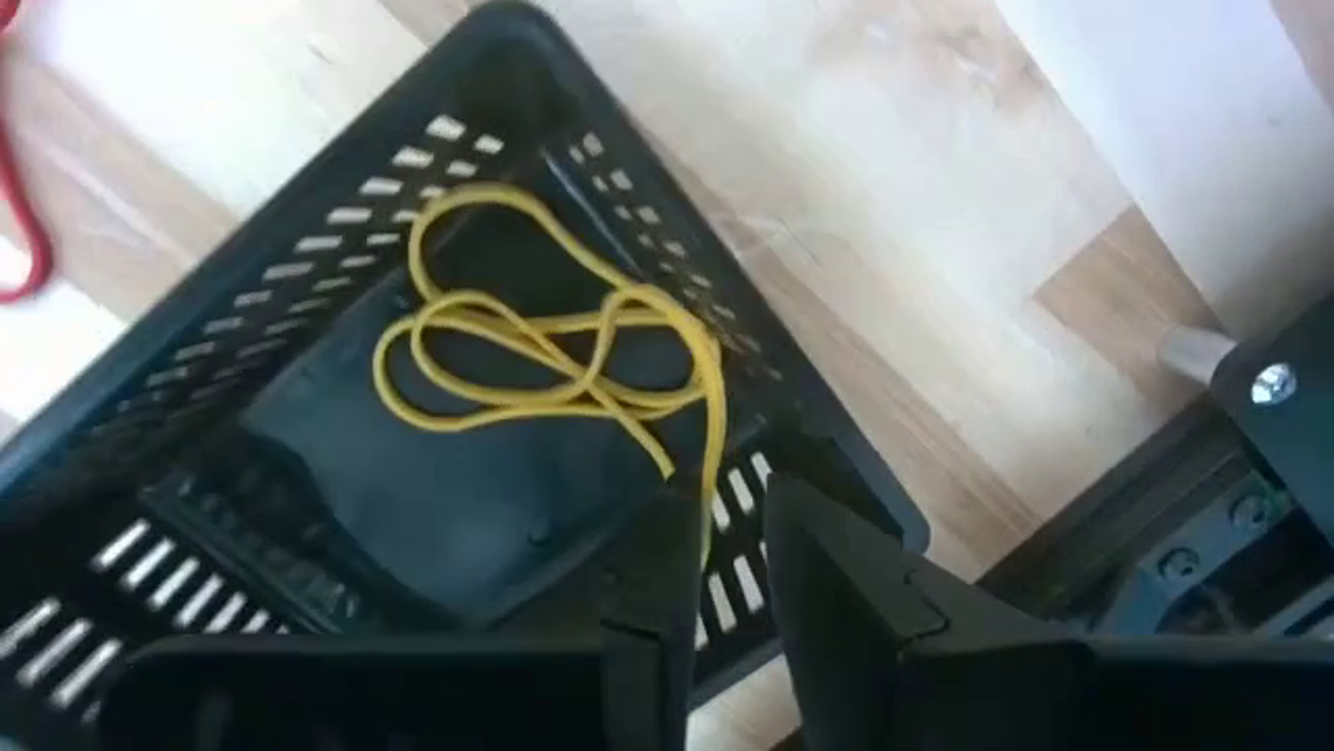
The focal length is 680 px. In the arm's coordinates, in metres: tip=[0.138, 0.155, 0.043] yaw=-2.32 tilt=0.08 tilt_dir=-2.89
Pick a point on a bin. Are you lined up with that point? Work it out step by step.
Bin: pixel (274, 272)
Where the gripper would land: (705, 387)
Gap right in the picture ~ -0.070 m
Gap up in the picture ~ 0.034 m
Picture right, in the arm's axes = (cos(yaw), sin(yaw)) = (cos(-2.32), sin(-2.32)) = (-0.681, -0.732)
Picture up, in the arm's axes = (-sin(yaw), cos(yaw)) = (0.732, -0.681)
Move = gap right * picture right + gap up * picture up = -0.070 * (-0.681, -0.732) + 0.034 * (0.732, -0.681) = (0.073, 0.028) m
Target = tip + move = (0.138, 0.155) + (0.073, 0.028) = (0.211, 0.183) m
Length of the move = sqrt(0.073**2 + 0.028**2) = 0.078 m
Lined up (within 0.02 m)? 0.078 >= 0.02, so no
